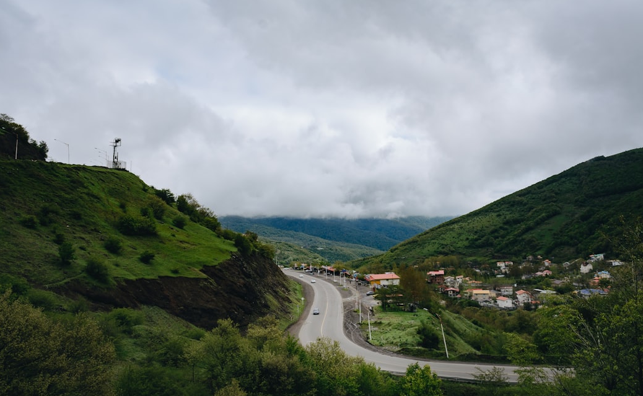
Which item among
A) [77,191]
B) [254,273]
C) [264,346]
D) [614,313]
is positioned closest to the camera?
[614,313]

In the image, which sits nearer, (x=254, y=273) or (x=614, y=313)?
(x=614, y=313)

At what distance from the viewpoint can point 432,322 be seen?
59.5 meters

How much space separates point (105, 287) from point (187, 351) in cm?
1299

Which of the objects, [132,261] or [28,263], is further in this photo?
[132,261]

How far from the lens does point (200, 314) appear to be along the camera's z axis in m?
37.9

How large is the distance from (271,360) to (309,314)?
41.7m

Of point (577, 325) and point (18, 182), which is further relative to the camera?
point (18, 182)

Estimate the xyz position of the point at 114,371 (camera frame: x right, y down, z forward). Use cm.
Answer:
(-1307, 1096, 2003)

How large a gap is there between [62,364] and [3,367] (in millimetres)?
2314

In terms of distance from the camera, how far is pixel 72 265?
31.0 meters

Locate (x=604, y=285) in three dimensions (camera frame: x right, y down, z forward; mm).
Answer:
(19693, 6103, 21904)

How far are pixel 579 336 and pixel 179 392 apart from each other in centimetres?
2606

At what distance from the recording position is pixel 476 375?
34.2 meters

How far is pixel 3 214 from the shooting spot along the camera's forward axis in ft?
105

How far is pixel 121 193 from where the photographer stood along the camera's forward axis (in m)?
51.9

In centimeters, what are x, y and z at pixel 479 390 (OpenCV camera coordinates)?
(1621, 1984, 3237)

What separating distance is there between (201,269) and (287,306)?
23.6 m

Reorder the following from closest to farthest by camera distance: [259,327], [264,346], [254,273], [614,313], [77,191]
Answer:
[614,313] < [264,346] < [259,327] < [77,191] < [254,273]

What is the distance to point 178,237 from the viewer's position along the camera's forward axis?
160 ft

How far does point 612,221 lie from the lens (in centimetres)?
1912

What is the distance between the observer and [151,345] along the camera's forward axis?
2584 centimetres

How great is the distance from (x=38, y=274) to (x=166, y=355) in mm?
14467
